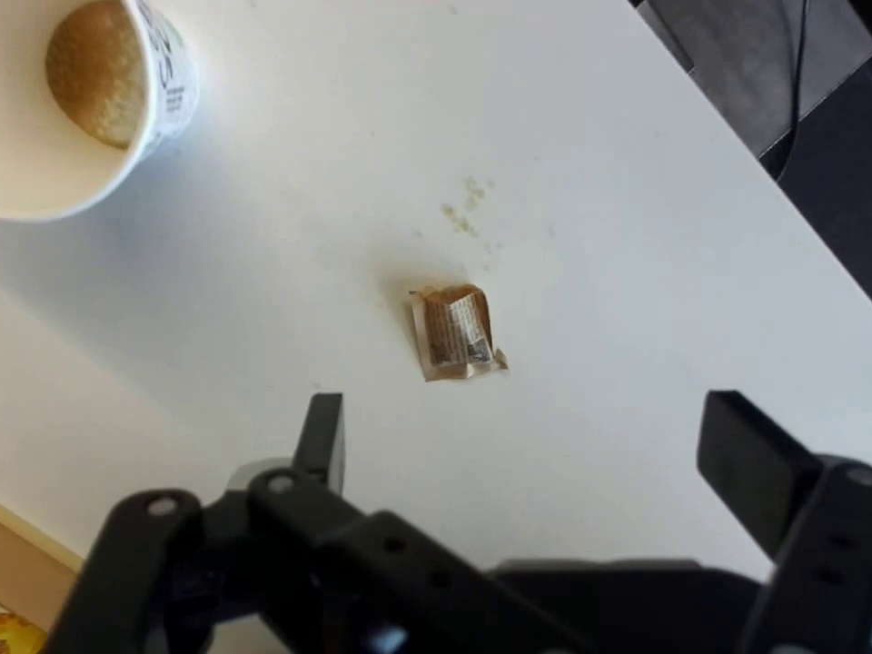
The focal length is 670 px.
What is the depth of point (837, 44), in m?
1.032
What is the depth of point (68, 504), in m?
0.373
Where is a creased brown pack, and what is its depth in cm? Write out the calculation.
Location: (462, 355)
Opposite edges: (417, 340), (488, 322)
Apparent size = √((488 − 417)² + (340 − 322)²) = 73 px
True size ≈ 3.7 cm
Depth = focal length × true size ÷ apparent size = 670 × 3.7 ÷ 73 = 34.0 cm
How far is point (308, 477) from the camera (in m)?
0.119
